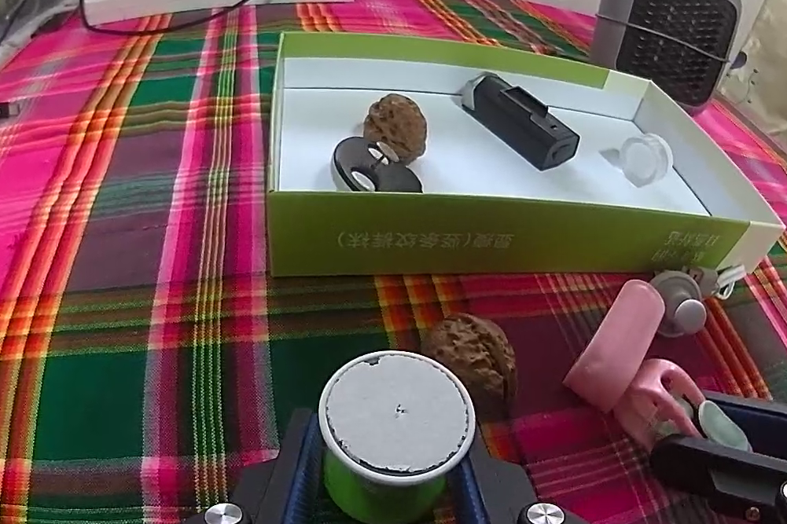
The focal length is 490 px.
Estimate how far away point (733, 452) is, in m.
0.105
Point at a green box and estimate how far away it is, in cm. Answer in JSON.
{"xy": [501, 238], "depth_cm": 15.9}
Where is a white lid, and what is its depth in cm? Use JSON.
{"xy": [395, 446], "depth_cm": 9.6}
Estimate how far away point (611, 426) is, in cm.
14.0
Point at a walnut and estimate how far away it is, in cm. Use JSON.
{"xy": [473, 360], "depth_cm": 12.3}
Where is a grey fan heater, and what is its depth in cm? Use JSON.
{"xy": [670, 22], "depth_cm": 26.5}
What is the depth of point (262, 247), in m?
0.170
